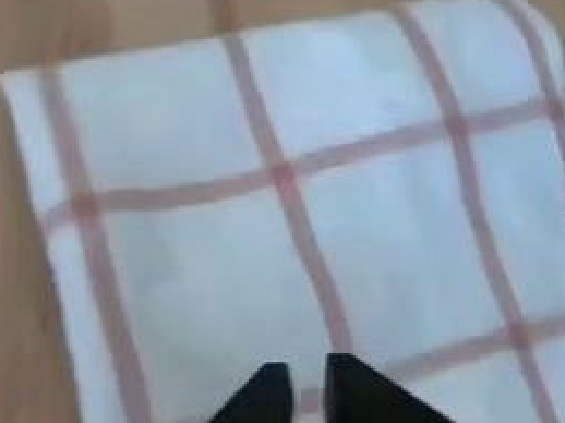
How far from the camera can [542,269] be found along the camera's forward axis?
9.19 inches

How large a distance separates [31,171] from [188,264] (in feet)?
0.187

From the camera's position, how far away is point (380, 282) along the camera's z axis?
8.67 inches

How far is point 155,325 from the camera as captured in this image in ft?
0.656

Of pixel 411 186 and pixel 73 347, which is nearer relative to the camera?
pixel 73 347

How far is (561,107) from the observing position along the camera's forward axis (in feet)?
0.867

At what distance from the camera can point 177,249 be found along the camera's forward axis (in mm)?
213

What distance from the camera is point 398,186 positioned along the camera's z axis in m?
0.239

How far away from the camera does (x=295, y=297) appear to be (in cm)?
21.2

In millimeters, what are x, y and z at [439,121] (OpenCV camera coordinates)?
(55, -32, 255)

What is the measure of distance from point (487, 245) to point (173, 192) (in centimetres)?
10.3

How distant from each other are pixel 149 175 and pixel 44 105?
0.042m

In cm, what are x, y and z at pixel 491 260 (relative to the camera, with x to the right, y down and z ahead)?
(6.8, 1.6, 23.2)

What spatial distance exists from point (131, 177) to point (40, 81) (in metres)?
0.047

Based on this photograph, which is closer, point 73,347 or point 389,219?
point 73,347

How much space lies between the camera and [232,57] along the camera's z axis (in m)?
0.252

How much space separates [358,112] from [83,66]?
9.5cm

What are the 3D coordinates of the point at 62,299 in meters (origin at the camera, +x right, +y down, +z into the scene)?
(-0.063, 0.025, 0.198)

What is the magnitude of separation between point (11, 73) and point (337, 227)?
11.8 cm

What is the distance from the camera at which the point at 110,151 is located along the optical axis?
22.5 cm
